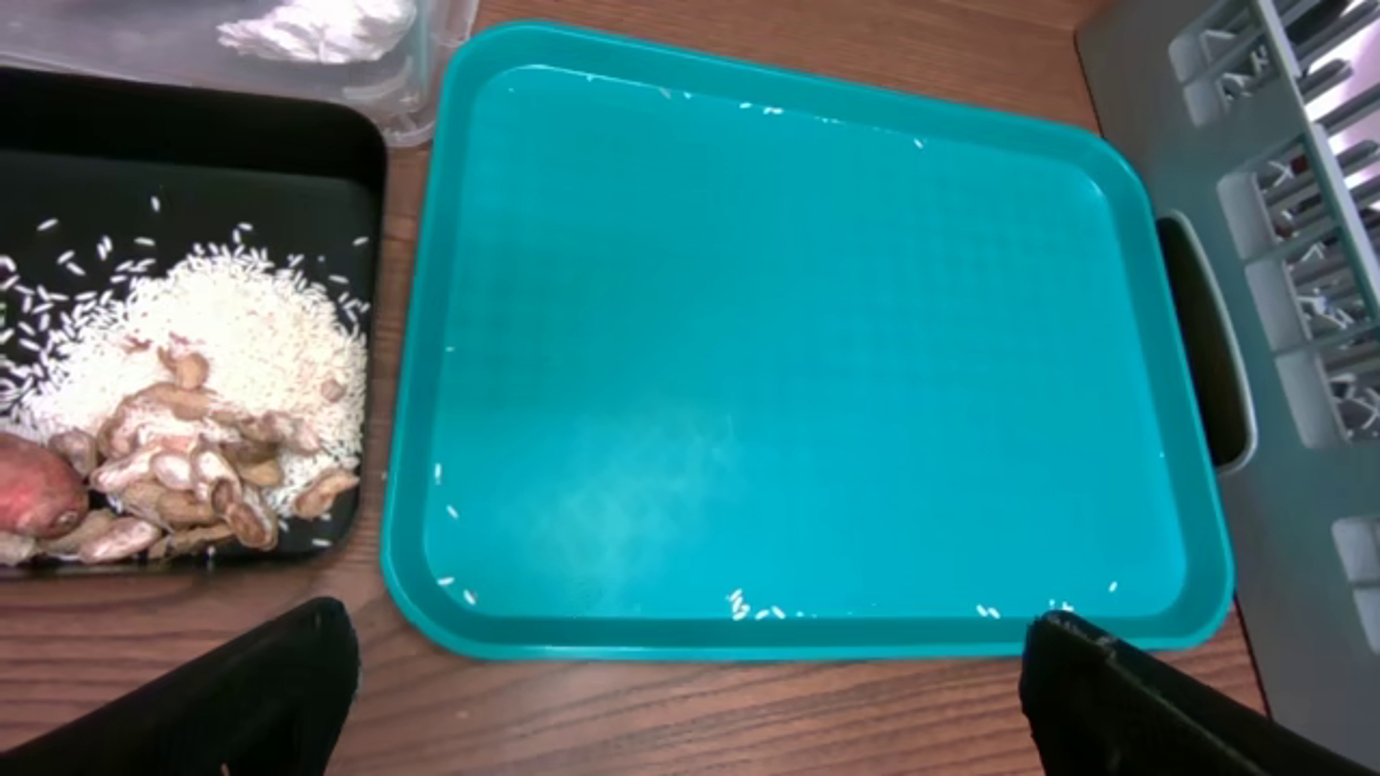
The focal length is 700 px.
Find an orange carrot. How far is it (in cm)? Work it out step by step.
Pixel: (33, 479)
Edge pixels: (44, 447), (44, 537)
Span in the image = 537 - 447 = 90 px
True span ≈ 3.1 cm
Distance from the camera = focal length × true span / span in the image = 700 × 3.1 / 90 = 24.1 cm
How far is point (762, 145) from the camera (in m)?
0.38
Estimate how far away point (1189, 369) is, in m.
0.40
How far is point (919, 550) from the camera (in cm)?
33.4
